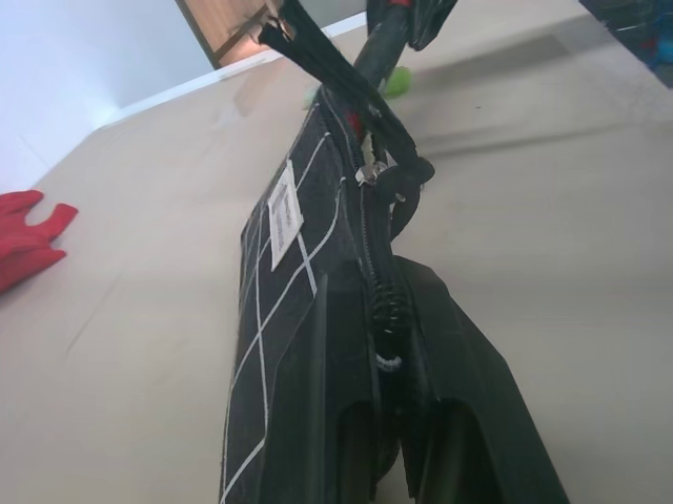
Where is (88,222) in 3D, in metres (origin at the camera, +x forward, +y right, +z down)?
(0.457, -0.275, -0.033)

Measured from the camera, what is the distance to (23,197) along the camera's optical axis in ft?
1.857

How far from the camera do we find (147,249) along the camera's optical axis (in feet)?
1.166

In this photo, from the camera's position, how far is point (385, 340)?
0.226 feet

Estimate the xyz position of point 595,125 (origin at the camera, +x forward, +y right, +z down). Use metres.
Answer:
(0.241, 0.152, -0.074)

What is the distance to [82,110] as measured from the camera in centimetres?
80.0

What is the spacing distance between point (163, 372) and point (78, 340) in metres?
0.106

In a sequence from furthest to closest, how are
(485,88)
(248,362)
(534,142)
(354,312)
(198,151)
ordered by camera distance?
(198,151) → (485,88) → (534,142) → (248,362) → (354,312)

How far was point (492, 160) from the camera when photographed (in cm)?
25.2

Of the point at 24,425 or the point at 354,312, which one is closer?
the point at 354,312

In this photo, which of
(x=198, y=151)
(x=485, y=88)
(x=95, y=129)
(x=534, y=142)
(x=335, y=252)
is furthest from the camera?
(x=95, y=129)

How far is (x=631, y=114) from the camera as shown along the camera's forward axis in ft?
0.774

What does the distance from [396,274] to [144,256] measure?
1.046ft

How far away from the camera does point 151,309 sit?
0.936ft

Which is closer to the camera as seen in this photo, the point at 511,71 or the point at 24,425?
the point at 24,425

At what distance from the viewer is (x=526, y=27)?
1.219 ft

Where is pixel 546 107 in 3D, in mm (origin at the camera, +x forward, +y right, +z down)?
(272, 138, -95)

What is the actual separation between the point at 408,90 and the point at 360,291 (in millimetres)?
333

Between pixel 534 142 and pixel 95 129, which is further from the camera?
pixel 95 129

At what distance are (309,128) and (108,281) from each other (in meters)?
0.256

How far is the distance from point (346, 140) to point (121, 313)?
0.800 feet

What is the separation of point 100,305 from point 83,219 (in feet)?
0.658

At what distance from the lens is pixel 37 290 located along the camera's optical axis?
379 millimetres
